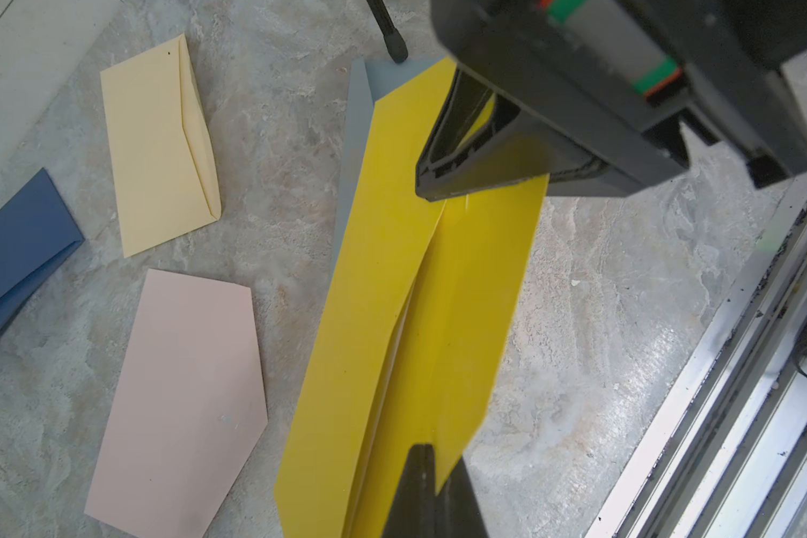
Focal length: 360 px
End to end, the yellow envelope near (x=162, y=156) spans about 21 centimetres.
The distance from the camera to the yellow envelope near (x=162, y=156) is 38 centimetres.
